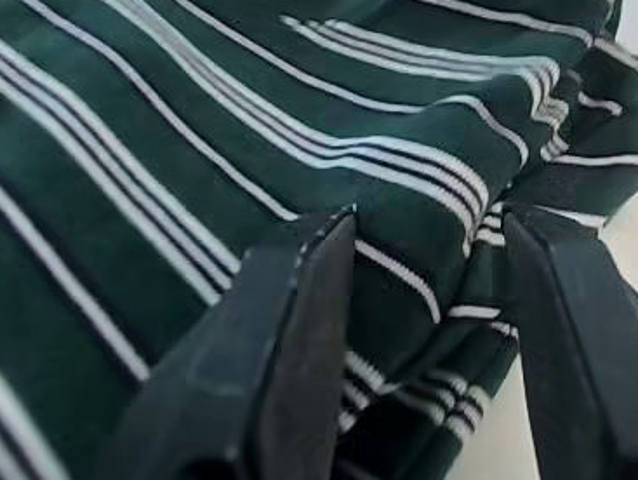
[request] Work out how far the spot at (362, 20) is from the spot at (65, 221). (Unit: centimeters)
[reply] Roughly 9.7 cm
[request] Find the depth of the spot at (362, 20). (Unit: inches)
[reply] Roughly 6.2 in
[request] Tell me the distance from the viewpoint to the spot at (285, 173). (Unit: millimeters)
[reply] Roughly 131 mm
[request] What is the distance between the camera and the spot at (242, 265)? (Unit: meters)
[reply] Roughly 0.077 m
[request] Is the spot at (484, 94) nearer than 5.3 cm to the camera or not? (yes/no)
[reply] No
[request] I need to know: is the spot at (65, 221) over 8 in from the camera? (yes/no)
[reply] No
